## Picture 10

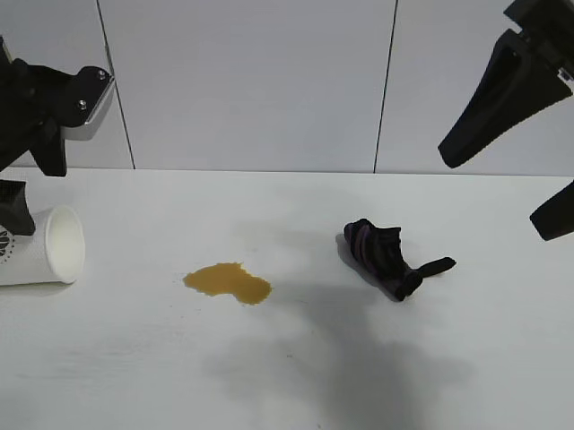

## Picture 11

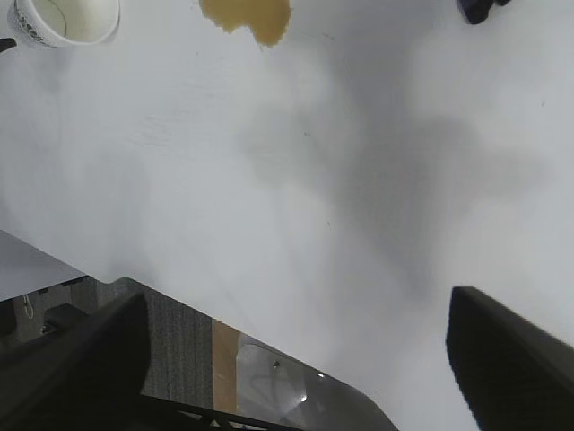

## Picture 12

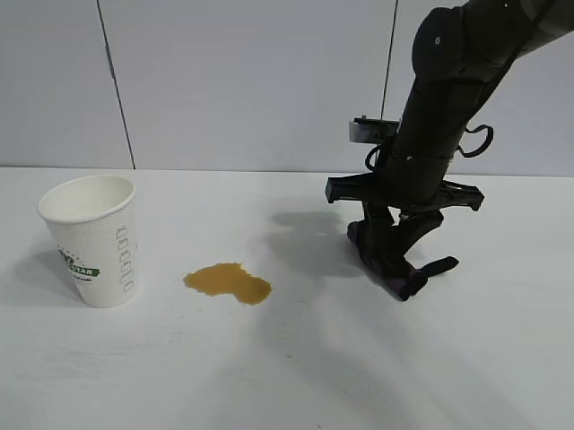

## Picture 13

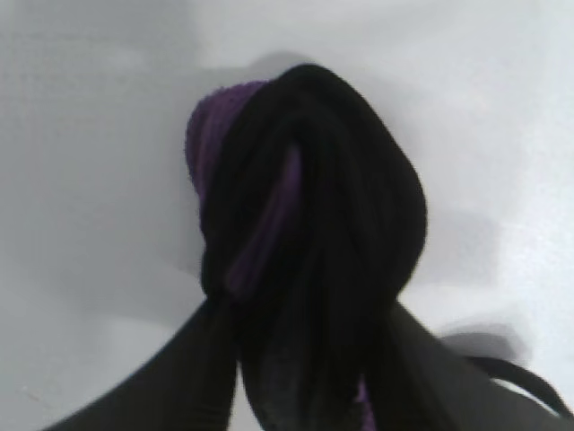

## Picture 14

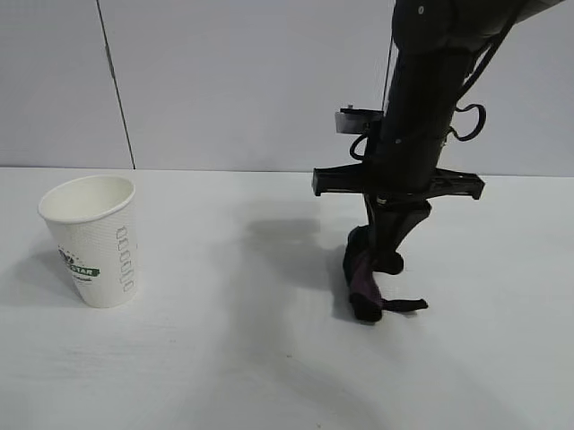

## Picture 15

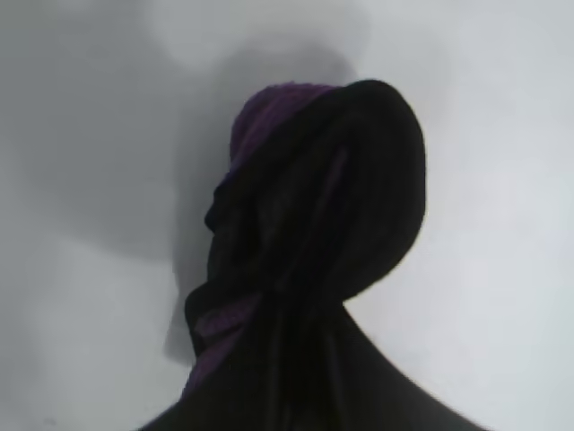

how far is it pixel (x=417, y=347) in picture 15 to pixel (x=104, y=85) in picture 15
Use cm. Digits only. 15.4
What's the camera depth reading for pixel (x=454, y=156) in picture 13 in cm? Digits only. 13.9
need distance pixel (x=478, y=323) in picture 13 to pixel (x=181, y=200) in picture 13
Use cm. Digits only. 10.4
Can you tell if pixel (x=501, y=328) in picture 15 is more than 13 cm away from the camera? Yes
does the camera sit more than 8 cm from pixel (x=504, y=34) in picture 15 Yes
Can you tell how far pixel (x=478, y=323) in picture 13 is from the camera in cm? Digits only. 14.8
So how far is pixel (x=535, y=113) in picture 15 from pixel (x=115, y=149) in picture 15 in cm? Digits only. 14.9
